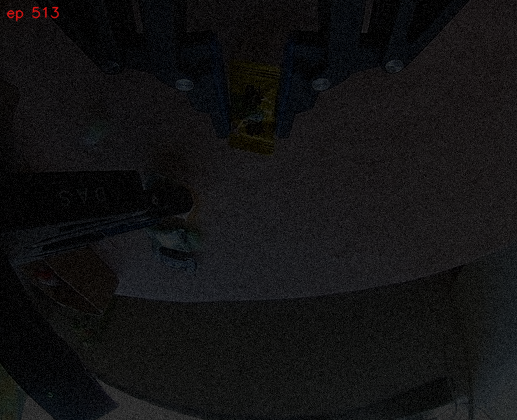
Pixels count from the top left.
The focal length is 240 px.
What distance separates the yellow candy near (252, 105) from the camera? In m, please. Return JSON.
{"value_m": 0.103}

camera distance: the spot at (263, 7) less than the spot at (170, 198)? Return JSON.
{"value": true}

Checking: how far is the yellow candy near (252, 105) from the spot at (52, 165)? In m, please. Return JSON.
{"value_m": 0.215}

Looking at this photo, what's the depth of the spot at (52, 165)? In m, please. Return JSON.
{"value_m": 0.175}

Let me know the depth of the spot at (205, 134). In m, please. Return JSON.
{"value_m": 0.150}

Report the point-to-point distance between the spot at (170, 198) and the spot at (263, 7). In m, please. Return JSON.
{"value_m": 0.124}

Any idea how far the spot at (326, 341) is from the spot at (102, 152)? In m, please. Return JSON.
{"value_m": 0.621}

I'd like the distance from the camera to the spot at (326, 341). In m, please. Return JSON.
{"value_m": 0.548}

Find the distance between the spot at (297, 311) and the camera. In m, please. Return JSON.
{"value_m": 0.639}

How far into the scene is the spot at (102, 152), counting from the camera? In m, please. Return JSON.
{"value_m": 0.164}

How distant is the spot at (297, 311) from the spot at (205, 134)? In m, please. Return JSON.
{"value_m": 0.610}

